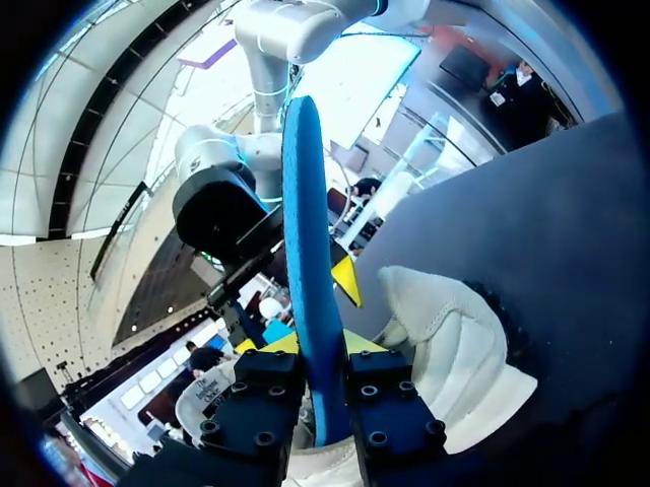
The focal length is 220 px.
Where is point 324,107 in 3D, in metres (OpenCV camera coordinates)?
(0.009, -1.076, 1.382)

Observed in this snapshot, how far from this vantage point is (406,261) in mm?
418

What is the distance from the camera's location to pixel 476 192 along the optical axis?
0.956ft

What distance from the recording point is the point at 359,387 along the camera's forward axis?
67 millimetres

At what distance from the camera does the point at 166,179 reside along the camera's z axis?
457.4 cm

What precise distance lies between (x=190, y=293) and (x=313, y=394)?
844.1 centimetres

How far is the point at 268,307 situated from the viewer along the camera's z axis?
4.485 meters

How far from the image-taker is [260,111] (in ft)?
1.641

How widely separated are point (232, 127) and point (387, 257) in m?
6.049

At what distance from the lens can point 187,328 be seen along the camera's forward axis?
6200mm

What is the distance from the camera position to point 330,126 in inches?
57.49

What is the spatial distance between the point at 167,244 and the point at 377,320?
22.235 feet

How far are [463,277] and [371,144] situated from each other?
4.700 metres

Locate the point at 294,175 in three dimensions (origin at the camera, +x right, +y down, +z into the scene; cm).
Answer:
(-1.1, -2.8, 7.9)

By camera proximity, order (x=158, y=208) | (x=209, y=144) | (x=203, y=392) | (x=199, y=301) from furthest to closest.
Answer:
(x=199, y=301), (x=158, y=208), (x=209, y=144), (x=203, y=392)

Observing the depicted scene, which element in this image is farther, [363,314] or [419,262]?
[363,314]

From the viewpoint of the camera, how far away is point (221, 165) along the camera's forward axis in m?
0.210

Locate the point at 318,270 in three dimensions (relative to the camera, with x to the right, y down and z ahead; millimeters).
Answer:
(-2, 9, 84)

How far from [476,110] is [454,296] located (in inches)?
72.47

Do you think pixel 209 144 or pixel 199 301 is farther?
pixel 199 301

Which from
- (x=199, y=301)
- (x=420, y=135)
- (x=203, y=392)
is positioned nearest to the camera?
(x=203, y=392)

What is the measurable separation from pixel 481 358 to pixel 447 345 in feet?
0.087
